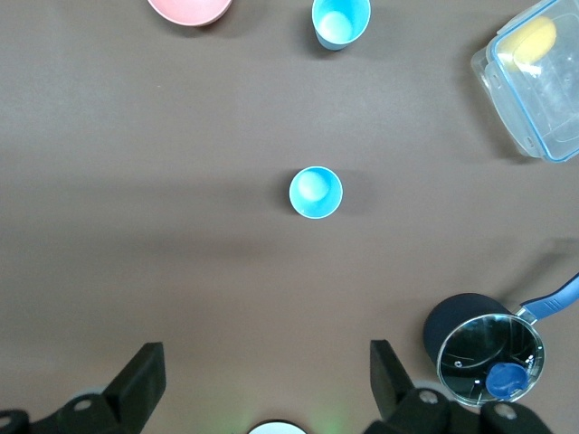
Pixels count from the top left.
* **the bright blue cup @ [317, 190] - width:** 83 mm
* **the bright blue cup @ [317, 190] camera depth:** 574 mm
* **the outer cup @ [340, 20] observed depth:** 514 mm
